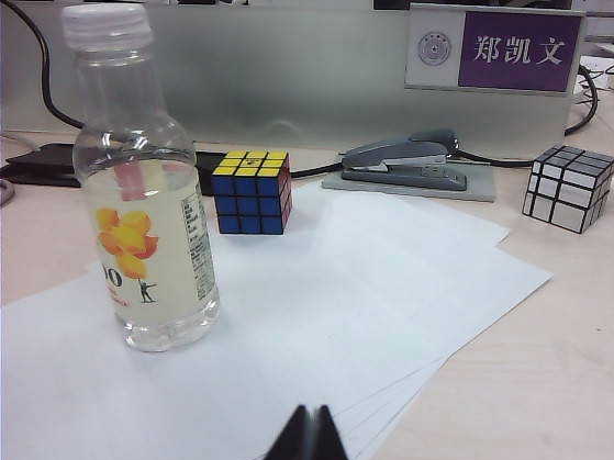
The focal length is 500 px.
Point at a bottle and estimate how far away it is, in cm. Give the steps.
Pixel: (142, 192)
Edge pixels: (90, 4), (186, 343)
Span in pixels = sqrt((186 - 90)^2 + (343 - 4)^2) = 352 px
Actual span: about 20.1 cm
Depth = focal length * actual span / span in pixels = 500 * 20.1 / 352 = 28.6 cm
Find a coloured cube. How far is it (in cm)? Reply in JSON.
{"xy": [252, 190], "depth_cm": 42.4}
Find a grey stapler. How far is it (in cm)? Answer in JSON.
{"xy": [404, 164], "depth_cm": 52.6}
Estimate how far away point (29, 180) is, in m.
0.532
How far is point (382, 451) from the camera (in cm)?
25.7
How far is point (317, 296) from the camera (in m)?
0.366
